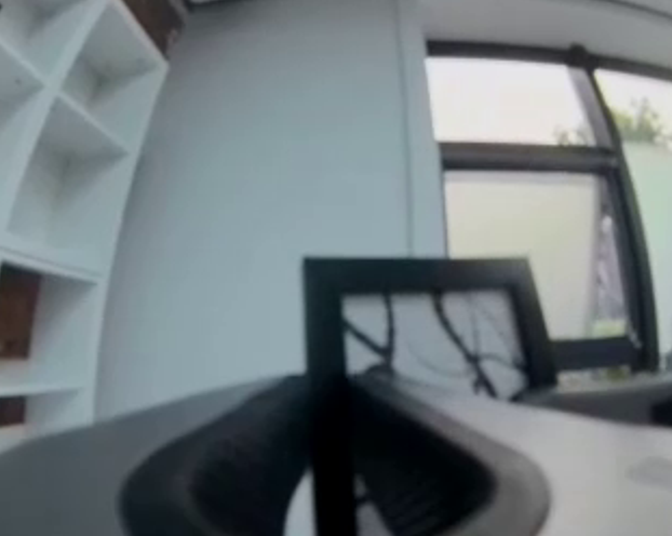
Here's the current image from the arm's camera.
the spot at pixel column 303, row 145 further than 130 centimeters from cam No
